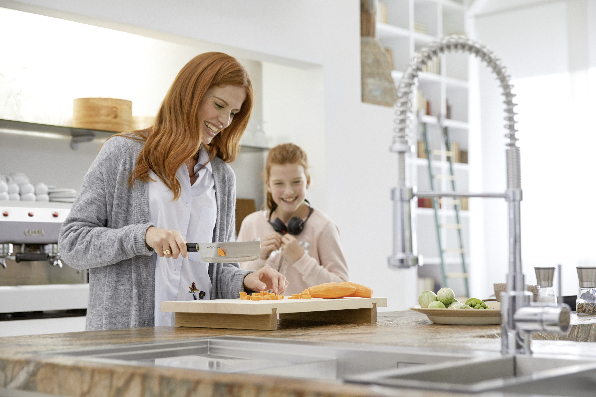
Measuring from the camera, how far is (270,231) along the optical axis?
3.38 meters

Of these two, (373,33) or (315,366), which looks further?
(373,33)

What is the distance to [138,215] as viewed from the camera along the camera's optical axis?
2001 millimetres

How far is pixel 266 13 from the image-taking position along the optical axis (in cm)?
414

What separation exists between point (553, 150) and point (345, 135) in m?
3.30

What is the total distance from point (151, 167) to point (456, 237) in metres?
5.99

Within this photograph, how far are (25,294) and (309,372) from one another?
2381 millimetres

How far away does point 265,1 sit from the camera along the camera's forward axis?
13.6 feet

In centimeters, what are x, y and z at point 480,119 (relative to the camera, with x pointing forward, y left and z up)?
(768, -205, 89)

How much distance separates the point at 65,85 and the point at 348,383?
3399mm

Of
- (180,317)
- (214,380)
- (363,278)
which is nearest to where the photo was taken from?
(214,380)

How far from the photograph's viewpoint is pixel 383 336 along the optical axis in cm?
141

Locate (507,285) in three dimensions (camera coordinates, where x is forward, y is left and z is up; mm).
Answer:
(1140, -351, -146)

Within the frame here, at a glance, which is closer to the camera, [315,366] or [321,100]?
[315,366]

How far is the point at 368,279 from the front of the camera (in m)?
4.67

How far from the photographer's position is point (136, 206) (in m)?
2.00

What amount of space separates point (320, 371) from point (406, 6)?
6.28m

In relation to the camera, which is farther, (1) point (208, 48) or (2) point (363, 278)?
(2) point (363, 278)

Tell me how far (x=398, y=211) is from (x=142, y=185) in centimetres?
111

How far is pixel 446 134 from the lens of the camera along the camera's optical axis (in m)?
7.33

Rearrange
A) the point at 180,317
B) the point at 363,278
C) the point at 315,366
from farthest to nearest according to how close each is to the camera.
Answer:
the point at 363,278
the point at 180,317
the point at 315,366

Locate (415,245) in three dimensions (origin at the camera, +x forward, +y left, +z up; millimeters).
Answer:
(1033, -179, -71)

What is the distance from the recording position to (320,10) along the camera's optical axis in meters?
4.47
